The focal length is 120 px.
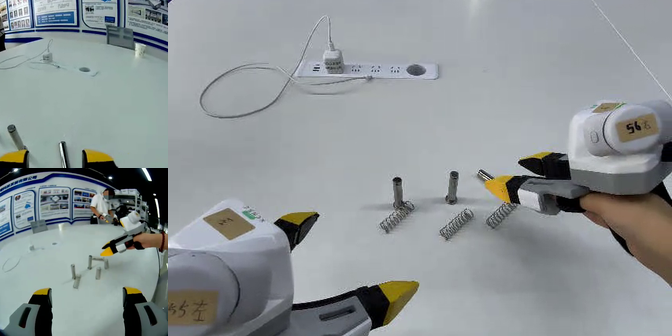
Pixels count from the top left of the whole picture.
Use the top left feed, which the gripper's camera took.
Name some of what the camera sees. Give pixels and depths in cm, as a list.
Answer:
- flat pin (66, 160): 14.0 cm

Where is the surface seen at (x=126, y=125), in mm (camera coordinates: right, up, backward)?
(89, -80, -222)

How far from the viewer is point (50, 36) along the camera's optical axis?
2.543 metres

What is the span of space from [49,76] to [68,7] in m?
2.218

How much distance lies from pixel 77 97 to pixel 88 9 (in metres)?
2.116

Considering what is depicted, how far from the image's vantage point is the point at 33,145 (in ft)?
0.533

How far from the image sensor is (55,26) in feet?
7.714

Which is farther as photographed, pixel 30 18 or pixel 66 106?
pixel 30 18

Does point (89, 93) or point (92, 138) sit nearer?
point (92, 138)

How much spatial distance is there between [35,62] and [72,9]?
2.032 metres

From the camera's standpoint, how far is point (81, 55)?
60.1 cm

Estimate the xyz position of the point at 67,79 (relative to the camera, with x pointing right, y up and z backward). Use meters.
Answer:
(-0.052, 0.013, -0.367)

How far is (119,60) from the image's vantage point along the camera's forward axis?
0.592 meters

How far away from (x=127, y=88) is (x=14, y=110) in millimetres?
310

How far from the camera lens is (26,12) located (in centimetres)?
244.8

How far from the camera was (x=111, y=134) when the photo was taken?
200mm

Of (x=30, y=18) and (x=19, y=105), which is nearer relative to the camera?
(x=19, y=105)

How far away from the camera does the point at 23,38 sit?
2.916 meters
